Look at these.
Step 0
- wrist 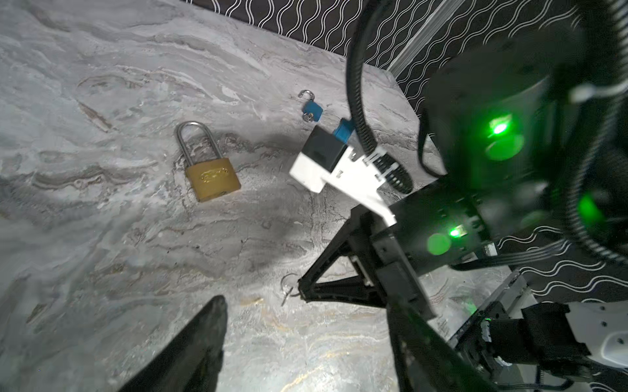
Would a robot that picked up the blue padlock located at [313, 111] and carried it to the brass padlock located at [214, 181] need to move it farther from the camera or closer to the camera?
closer
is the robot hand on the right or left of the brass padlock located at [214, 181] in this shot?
right
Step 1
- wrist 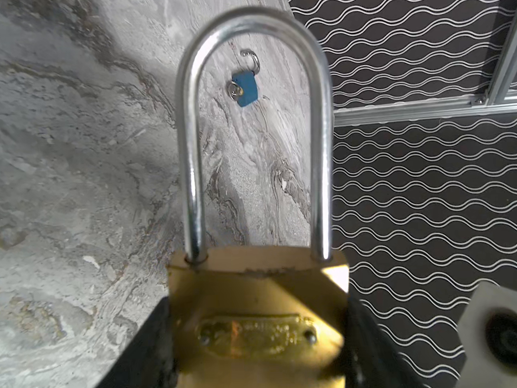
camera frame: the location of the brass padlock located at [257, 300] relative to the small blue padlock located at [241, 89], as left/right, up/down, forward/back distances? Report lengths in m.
0.03 metres right, 0.12 metres down, 0.26 metres back
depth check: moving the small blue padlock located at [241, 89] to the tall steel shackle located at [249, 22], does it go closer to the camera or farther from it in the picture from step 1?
closer
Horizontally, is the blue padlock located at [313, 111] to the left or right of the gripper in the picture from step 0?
right
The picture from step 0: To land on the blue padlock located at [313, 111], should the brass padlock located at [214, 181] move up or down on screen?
up
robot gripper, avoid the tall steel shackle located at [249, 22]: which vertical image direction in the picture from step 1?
down
